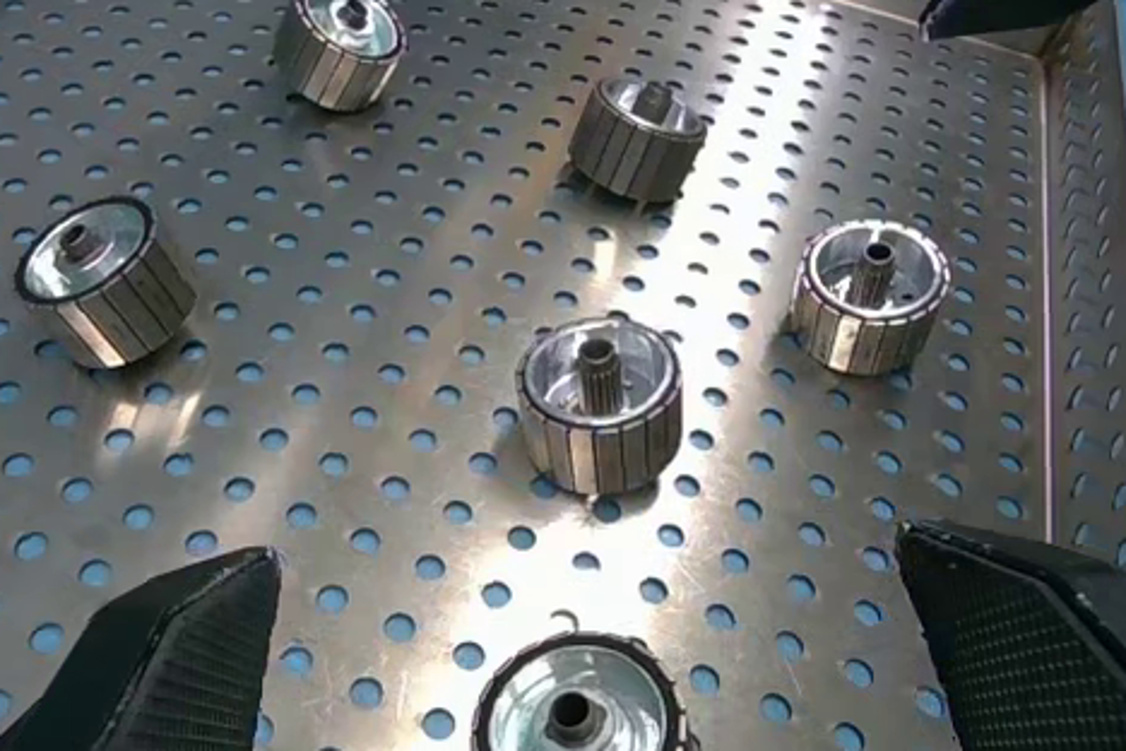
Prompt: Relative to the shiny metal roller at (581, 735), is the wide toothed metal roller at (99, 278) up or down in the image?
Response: up

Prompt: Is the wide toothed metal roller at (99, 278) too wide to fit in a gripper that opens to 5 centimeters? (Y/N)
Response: N

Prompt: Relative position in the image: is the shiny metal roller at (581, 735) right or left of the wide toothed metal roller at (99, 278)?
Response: right

